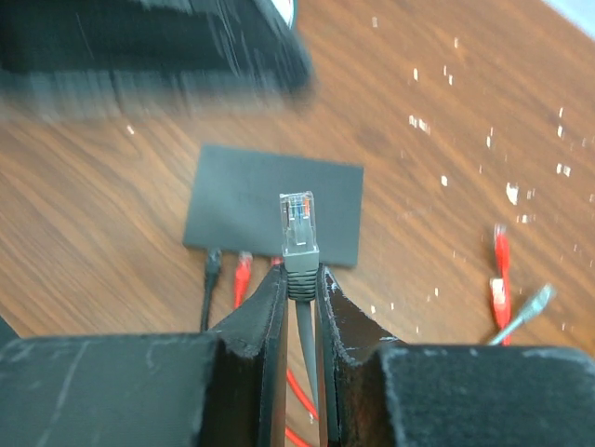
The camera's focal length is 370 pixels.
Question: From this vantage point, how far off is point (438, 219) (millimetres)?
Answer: 382 millimetres from the camera.

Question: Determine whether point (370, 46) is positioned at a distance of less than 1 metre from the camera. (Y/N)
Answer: Y

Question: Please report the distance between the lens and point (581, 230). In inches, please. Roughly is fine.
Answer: Roughly 16 inches from the viewpoint.

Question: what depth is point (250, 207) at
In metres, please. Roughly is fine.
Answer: It's 0.34 metres away.

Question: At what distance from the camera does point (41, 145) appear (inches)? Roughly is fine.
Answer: Roughly 14 inches.

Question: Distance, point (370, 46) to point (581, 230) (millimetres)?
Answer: Approximately 315 millimetres.

